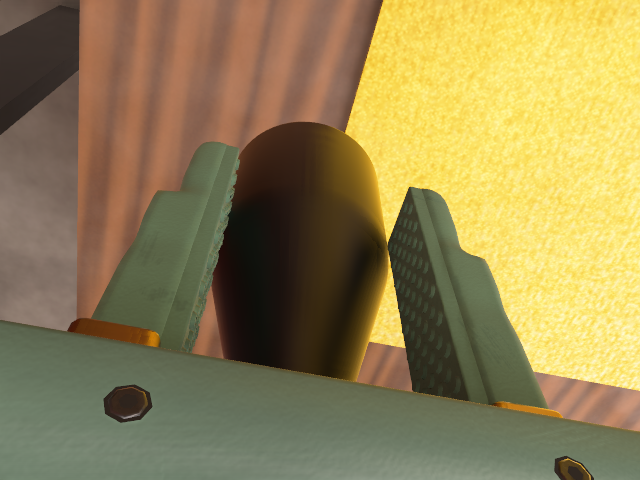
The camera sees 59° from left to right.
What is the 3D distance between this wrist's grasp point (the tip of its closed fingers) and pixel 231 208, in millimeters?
24

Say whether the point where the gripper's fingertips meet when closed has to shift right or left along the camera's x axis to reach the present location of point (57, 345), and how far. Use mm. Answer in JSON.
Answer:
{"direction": "left", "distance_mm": 28}

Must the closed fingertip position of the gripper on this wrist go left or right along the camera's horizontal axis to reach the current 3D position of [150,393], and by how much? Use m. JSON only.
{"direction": "left", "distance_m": 0.017}

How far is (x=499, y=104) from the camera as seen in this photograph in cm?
31.0

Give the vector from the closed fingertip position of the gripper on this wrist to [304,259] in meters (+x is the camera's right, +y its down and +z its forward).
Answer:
(-0.003, 0.016, -0.020)

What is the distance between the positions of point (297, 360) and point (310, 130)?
0.087 m

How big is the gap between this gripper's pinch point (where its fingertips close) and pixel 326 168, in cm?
1.2

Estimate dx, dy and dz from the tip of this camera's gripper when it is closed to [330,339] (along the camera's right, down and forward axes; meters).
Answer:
(0.003, 0.033, -0.031)

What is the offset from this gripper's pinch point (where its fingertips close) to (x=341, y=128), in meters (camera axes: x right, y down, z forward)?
(0.013, -0.054, 0.174)

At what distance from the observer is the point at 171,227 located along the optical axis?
106 mm

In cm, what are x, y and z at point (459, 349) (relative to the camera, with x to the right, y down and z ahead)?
(2.5, 1.9, 9.9)

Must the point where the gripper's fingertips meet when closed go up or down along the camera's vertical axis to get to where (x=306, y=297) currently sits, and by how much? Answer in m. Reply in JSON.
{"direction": "down", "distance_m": 0.024}

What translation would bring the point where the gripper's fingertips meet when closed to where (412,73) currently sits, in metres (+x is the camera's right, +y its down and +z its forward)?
(0.050, -0.078, 0.148)

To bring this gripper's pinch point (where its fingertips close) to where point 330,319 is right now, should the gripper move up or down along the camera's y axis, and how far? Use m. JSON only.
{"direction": "down", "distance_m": 0.029}

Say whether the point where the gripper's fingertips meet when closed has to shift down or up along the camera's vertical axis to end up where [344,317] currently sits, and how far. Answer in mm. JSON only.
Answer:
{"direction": "down", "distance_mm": 29}

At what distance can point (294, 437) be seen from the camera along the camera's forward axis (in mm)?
59

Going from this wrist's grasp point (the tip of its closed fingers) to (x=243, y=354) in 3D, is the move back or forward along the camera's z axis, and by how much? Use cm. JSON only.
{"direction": "back", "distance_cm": 3.2}

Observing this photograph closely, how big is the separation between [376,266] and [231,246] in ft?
0.124

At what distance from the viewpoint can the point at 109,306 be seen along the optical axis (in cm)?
8.6

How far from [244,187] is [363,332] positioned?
55mm
